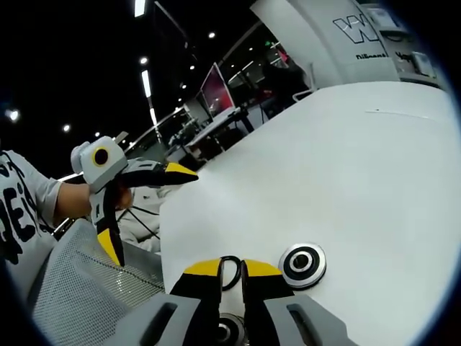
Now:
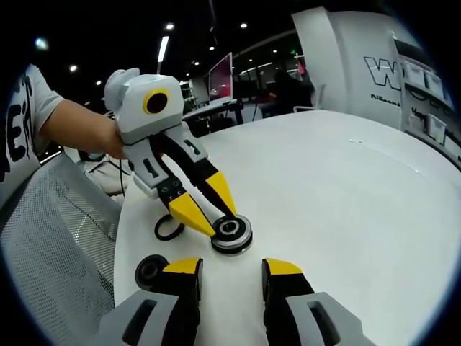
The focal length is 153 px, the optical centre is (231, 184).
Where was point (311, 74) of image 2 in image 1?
[294, 57]
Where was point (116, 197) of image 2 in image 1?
[150, 239]
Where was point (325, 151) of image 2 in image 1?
[352, 131]
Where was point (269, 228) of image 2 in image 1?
[337, 242]
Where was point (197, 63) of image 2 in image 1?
[184, 86]
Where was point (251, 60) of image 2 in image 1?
[232, 65]
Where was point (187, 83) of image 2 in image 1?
[183, 108]
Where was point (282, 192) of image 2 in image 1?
[334, 195]
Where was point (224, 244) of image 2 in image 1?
[300, 281]
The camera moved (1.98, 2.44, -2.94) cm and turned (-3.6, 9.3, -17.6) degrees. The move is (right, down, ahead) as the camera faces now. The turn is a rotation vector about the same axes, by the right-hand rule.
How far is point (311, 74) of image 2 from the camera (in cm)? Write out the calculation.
Same point in image 1: (294, 57)
Lens distortion: too large to triangulate
Depth by eye ~ 158.4 cm
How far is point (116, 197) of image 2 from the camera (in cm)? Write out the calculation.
Same point in image 1: (150, 239)
Lens distortion: too large to triangulate
Depth by eye ~ 64.8 cm
